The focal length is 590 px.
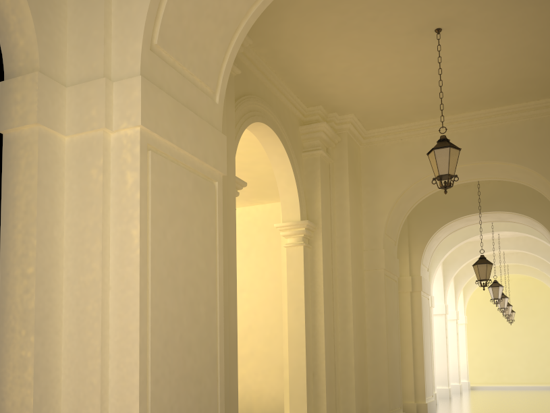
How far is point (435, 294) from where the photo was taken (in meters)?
25.1

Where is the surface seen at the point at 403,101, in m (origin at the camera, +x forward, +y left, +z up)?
(11.92, -2.49, 1.99)

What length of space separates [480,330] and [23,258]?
35.6m

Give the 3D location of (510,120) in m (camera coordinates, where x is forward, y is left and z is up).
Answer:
(12.23, -4.70, 1.68)

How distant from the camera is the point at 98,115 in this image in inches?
201

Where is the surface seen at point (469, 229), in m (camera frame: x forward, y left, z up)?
(21.57, -7.05, -0.85)

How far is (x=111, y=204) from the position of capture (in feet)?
16.5

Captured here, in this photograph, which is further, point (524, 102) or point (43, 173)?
point (524, 102)

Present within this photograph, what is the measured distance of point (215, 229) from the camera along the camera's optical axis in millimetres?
6017

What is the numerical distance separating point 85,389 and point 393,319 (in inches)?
371

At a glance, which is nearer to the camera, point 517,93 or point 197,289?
point 197,289

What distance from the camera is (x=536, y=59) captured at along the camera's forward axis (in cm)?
1045

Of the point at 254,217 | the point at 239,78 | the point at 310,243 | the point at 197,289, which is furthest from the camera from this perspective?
the point at 254,217

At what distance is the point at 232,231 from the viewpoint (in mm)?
8011

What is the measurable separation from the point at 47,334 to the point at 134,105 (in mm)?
2004

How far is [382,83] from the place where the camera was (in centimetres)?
1117

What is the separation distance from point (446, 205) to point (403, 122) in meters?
4.85

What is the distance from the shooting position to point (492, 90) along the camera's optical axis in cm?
1151

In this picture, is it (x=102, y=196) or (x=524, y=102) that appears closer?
(x=102, y=196)

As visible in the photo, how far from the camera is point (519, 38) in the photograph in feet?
32.2

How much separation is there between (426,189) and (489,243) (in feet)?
41.7

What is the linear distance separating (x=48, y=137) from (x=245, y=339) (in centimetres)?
1420

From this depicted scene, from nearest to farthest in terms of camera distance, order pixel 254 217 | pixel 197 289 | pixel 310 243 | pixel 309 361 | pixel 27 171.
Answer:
pixel 27 171 → pixel 197 289 → pixel 309 361 → pixel 310 243 → pixel 254 217
